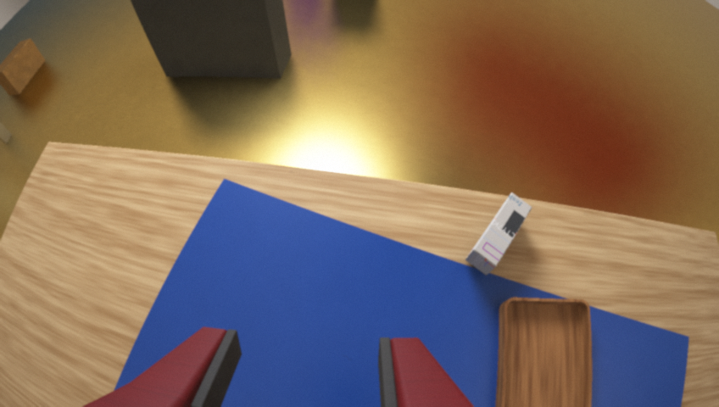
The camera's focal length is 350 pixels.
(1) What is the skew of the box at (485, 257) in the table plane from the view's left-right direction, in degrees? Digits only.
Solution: 50
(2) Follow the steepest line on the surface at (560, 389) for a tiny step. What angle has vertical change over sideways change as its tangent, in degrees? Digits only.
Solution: 0
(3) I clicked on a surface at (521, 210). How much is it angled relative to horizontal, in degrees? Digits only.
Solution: 0
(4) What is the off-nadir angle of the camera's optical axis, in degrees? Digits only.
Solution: 28
